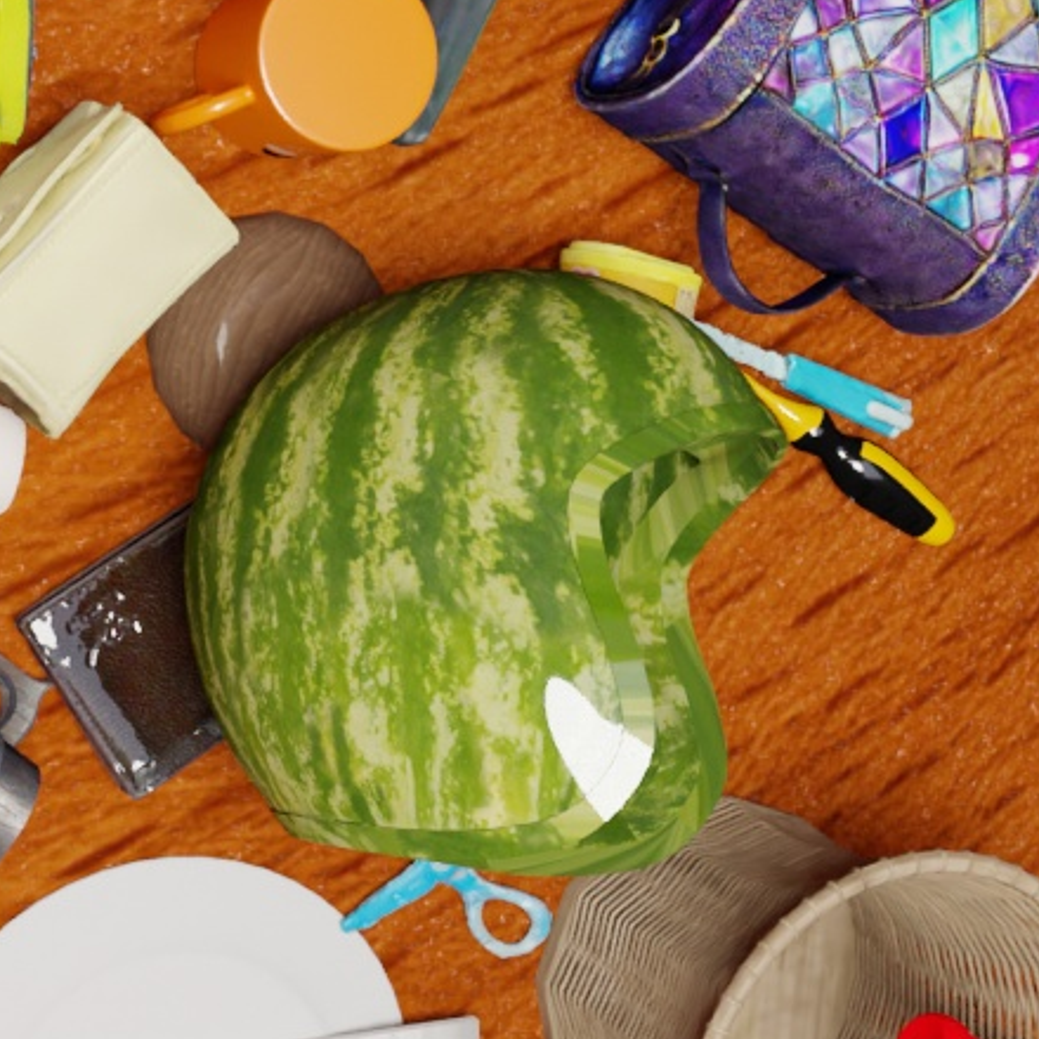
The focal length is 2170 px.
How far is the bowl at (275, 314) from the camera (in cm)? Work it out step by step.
Opposite edges: (163, 405), (345, 238)
True span across the line of sight ≈ 11.1 cm
Span in pixels = √((345 - 163)² + (405 - 238)²) = 247 px
Depth = focal length · true span / span in pixels = 2170 · 11.1 / 247 = 97.5 cm
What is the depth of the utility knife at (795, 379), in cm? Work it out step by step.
Opposite edges: (697, 327), (912, 423)
True span across the line of sight ≈ 11.5 cm
Span in pixels = √((912 - 697)² + (423 - 327)²) = 235 px
Depth = focal length · true span / span in pixels = 2170 · 11.5 / 235 = 106.2 cm
